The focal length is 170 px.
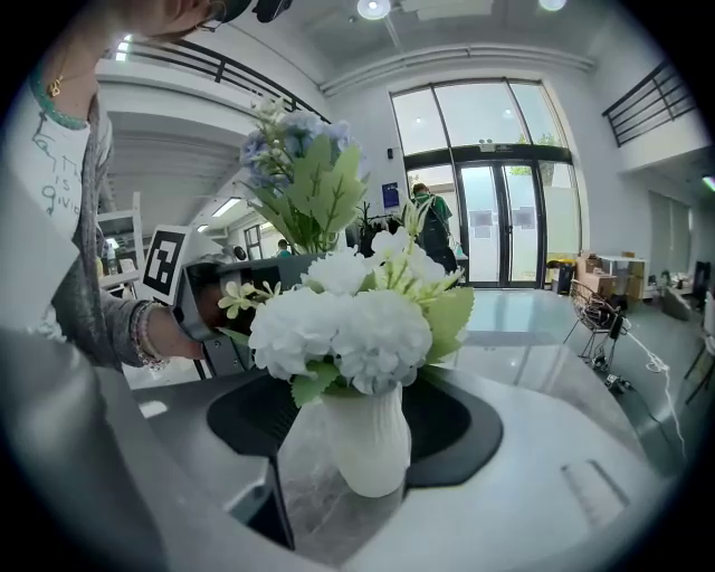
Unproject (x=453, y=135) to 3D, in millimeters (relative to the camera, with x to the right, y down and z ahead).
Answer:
(1834, -2711, 2299)

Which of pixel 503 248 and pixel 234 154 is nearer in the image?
pixel 234 154

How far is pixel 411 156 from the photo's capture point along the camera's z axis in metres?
2.740

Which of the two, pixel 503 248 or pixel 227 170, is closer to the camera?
pixel 227 170

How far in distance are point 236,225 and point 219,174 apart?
2992mm

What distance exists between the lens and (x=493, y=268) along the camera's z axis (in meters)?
2.607

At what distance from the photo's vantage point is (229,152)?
164.7cm

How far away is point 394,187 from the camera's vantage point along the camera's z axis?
2.818m

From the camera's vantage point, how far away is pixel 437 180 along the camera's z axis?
269.1cm

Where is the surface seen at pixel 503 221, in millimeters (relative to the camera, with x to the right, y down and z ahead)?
(2638, -1054, 2338)

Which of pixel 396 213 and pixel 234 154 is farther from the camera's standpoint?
pixel 396 213

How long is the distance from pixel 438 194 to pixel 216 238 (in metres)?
6.086

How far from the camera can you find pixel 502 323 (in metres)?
1.627

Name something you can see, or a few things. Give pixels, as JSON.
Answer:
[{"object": "white ribbed vase", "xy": [364, 439]}]

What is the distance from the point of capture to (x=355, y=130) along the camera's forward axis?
283.6cm

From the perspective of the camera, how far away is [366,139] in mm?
2802

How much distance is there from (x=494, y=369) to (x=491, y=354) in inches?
2.31

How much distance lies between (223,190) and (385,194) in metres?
2.899
